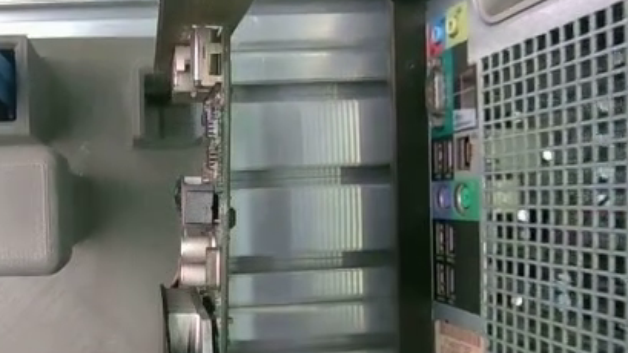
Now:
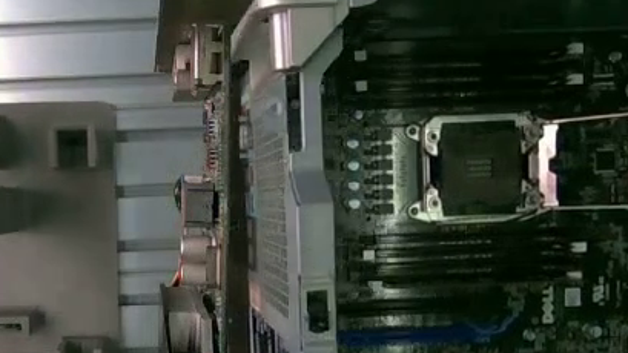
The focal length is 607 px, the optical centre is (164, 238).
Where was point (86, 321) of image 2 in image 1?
out of view
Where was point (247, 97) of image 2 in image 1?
[459, 23]
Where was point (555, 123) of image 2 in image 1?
out of view
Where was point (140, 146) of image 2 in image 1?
[260, 109]
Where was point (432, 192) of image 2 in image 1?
out of view
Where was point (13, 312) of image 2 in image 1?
out of view
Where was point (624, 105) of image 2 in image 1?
out of view
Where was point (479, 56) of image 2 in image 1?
out of view
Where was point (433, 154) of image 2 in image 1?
out of view
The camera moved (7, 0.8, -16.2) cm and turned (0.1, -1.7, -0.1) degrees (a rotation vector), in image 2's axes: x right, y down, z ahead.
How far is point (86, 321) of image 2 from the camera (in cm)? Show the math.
Same point in image 1: out of view, so can't triangulate
Depth ≈ 44.3 cm
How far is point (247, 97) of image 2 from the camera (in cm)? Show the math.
Same point in image 1: (459, 23)
Lens distortion: small
Without the rotation = (459, 23) rotated by (-0.1, 1.7, 0.1) degrees = (482, 21)
Disparity in x = 482 − 247 = 235 px
Pixels from centre = 482 − 164 = 318 px
Depth = (focal length × move right − pixels from centre × move ahead) ÷ disparity = (607 × 7 − 318 × (-16.2)) ÷ 235 = (4249 − (-5151.6)) ÷ 235 = 9400.6 ÷ 235 = 40.0 cm
